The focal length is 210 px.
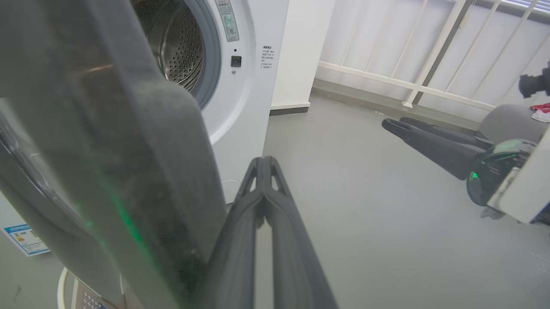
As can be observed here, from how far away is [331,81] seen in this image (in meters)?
1.737

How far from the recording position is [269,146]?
1026 mm

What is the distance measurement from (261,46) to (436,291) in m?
0.815

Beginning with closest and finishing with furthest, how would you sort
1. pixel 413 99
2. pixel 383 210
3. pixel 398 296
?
pixel 398 296 → pixel 383 210 → pixel 413 99

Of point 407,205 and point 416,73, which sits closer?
point 407,205

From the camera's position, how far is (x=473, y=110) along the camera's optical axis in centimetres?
137.2

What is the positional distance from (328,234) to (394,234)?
246 millimetres

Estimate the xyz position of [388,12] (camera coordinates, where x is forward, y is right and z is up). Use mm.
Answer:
(1280, 716, 855)

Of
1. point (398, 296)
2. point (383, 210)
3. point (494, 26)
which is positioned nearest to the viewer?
point (398, 296)

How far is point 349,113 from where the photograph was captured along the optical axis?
151.0cm

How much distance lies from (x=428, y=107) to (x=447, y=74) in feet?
0.835

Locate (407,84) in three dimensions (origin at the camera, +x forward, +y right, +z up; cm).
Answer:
(142.3, 91.6, 44.6)

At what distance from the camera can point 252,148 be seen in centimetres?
60.5

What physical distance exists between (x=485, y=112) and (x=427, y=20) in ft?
2.407

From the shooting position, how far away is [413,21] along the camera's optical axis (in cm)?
124.3

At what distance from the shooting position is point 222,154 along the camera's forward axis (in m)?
0.565

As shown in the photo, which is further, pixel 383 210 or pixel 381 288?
pixel 383 210

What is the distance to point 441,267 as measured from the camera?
0.648m

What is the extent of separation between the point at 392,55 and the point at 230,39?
1.386 m

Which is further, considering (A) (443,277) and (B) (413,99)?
(B) (413,99)

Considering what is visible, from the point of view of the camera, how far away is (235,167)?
620mm

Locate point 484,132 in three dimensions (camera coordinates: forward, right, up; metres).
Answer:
(1.233, 1.293, 0.101)

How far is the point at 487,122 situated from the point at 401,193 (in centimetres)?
90.6
